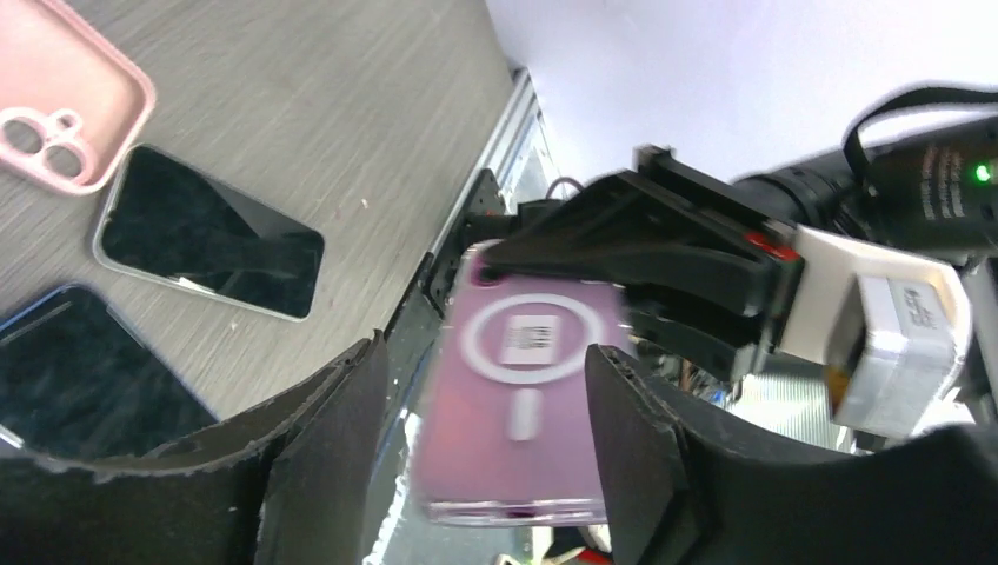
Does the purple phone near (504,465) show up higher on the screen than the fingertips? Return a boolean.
false
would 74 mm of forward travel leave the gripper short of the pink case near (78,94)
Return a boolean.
true
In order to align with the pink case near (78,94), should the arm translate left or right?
left
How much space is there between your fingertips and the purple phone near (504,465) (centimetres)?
3.8 cm
